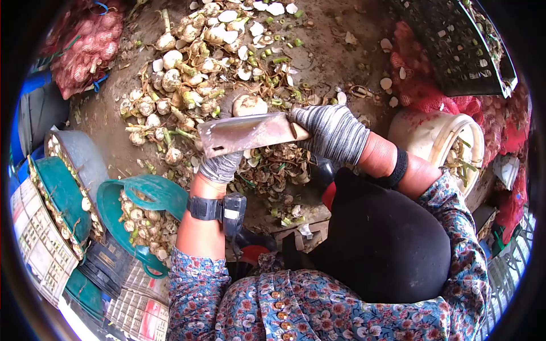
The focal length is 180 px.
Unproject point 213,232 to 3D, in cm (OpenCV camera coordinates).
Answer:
(-10.3, 10.1, 27.3)

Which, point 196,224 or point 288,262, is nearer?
point 196,224

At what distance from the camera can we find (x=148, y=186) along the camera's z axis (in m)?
0.398

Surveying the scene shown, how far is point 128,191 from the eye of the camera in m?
0.315

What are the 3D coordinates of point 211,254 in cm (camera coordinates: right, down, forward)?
(-10.6, 13.6, 25.8)

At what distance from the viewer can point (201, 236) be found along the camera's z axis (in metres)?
0.258

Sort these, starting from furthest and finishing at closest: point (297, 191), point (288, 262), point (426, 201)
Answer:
point (297, 191) > point (288, 262) > point (426, 201)

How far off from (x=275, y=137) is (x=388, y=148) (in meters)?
0.180

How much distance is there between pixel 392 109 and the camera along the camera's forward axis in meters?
0.421

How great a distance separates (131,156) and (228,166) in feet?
1.757

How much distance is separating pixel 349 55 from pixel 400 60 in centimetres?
14.3

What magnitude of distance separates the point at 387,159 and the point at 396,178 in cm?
3.5

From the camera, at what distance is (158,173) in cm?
52.7

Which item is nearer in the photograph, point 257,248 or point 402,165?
point 402,165

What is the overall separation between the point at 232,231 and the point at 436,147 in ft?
1.417

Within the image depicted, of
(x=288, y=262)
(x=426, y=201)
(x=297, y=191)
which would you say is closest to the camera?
(x=426, y=201)

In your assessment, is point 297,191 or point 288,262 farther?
point 297,191

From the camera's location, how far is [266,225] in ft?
2.134

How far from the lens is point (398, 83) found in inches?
13.88

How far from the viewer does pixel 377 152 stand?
23.2 cm

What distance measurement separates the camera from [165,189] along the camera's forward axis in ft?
1.497

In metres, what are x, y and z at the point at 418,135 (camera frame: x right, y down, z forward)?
(0.356, -0.095, 0.313)

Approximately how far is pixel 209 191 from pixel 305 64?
1.223ft
